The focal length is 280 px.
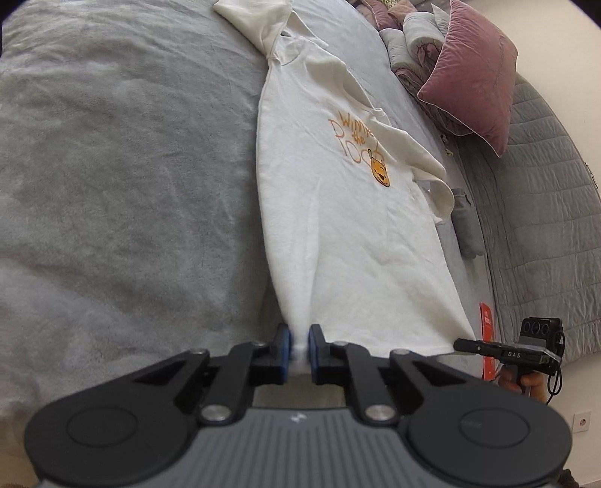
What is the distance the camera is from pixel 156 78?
164 millimetres

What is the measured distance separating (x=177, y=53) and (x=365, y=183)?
248mm

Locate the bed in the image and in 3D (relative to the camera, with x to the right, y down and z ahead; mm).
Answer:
[112, 187], at (-107, -44, 131)

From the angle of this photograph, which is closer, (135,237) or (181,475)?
(181,475)

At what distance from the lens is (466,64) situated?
0.663m

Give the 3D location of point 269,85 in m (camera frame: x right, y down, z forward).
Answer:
(-0.030, -0.183, 0.245)

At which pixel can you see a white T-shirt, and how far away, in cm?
[338, 225], 24.7 cm

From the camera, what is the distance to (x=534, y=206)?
0.797 m

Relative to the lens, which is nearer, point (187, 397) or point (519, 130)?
point (187, 397)

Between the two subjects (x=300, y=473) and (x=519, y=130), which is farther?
(x=519, y=130)

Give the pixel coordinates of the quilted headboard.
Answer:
(544, 207)

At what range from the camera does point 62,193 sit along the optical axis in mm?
107

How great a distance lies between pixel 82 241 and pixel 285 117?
20.4cm

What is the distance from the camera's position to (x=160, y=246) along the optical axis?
0.147 m

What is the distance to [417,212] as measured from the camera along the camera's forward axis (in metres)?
0.407

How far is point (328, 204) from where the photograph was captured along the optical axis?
0.246 m

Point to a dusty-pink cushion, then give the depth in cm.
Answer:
(469, 75), 67.6 cm

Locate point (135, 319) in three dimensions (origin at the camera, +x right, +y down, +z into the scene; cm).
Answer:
(-8.5, 2.8, 12.6)

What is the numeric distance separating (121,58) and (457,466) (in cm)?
28.4

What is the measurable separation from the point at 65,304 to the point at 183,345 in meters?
0.070

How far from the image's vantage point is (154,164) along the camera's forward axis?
15.3cm
